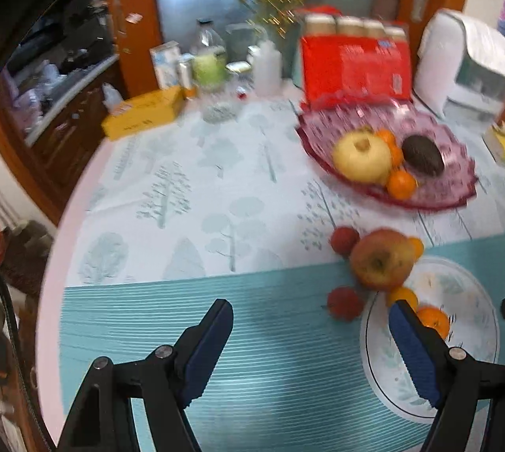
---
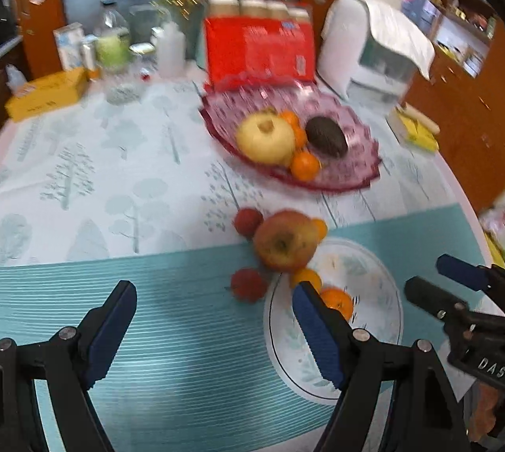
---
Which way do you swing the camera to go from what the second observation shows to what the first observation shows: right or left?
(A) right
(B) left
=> (B)
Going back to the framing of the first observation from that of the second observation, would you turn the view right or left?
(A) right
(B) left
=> (B)
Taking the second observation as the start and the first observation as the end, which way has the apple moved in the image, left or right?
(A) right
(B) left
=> (A)
